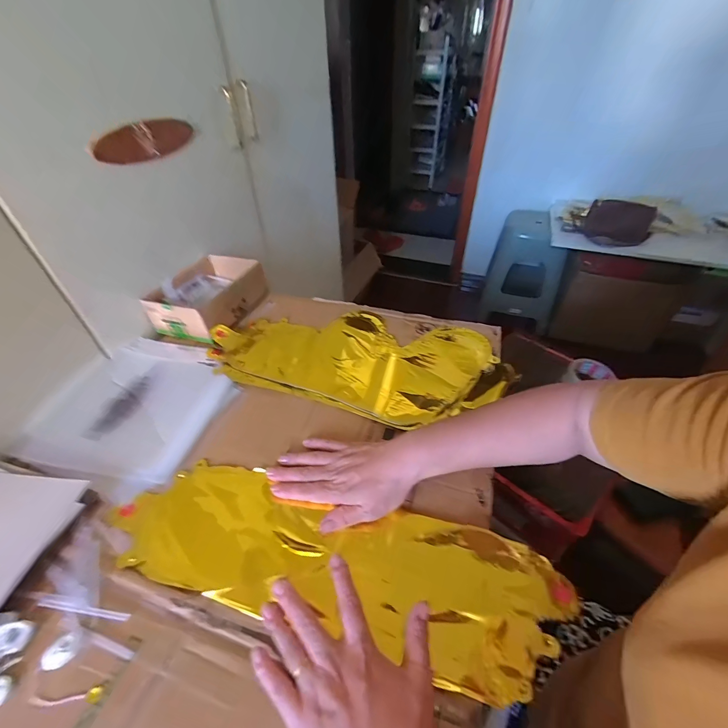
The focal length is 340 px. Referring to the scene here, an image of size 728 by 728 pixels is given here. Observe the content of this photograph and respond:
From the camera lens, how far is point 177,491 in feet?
1.28

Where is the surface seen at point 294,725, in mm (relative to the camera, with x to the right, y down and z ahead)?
(-50, 260, 245)

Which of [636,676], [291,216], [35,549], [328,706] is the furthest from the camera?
[291,216]

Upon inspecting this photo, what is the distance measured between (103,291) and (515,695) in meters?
0.81

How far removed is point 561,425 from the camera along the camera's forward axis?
1.131 feet

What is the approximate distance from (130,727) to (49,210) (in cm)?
67.0

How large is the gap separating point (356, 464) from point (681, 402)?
11.33 inches

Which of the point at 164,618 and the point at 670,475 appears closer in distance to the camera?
the point at 670,475

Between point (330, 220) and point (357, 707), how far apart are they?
133.8 centimetres

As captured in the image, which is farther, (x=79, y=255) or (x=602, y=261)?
(x=602, y=261)

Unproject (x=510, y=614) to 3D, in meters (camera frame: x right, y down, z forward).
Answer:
(0.131, 0.223, 0.304)

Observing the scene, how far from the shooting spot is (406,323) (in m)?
0.63

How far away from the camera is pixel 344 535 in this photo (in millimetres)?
361

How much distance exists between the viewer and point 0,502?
1.204ft

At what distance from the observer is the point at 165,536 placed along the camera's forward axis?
352mm

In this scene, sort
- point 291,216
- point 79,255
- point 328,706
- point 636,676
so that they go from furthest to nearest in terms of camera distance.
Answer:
point 291,216 → point 79,255 → point 328,706 → point 636,676

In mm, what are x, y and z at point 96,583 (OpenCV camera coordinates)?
(-254, 208, 324)

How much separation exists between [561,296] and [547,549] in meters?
1.47

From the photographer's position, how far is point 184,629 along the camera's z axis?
11.81 inches

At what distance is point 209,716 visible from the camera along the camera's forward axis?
0.26 meters

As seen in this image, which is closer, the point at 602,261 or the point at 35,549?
the point at 35,549

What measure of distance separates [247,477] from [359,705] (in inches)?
9.22

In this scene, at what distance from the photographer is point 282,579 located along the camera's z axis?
314mm
